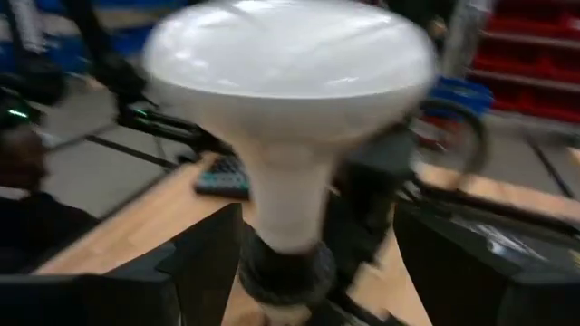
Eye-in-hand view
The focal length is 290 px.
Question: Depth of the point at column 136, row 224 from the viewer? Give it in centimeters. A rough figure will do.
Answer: approximately 46 cm

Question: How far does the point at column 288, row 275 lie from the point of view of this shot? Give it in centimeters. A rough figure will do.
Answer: approximately 18 cm

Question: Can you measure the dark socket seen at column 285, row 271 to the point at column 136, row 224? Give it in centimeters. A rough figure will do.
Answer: approximately 37 cm

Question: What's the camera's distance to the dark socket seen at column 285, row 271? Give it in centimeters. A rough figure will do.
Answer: approximately 17 cm

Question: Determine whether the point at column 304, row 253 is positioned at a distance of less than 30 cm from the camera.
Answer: yes

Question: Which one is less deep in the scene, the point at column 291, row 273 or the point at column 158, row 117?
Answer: the point at column 291, row 273

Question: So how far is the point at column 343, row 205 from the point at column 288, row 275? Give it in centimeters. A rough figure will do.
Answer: approximately 11 cm

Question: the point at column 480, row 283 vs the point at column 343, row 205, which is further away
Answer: the point at column 343, row 205

